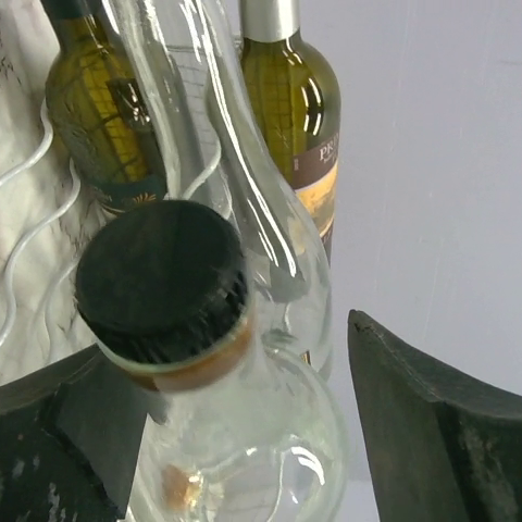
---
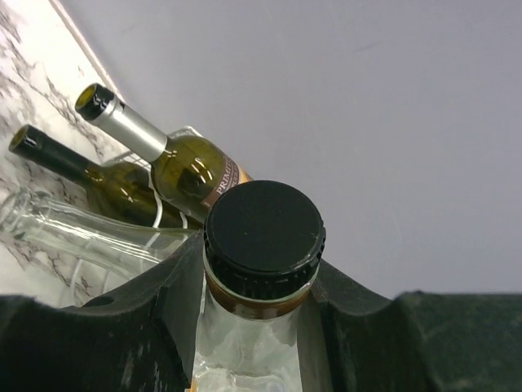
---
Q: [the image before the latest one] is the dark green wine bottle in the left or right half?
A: left
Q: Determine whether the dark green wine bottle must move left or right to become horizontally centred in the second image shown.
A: right
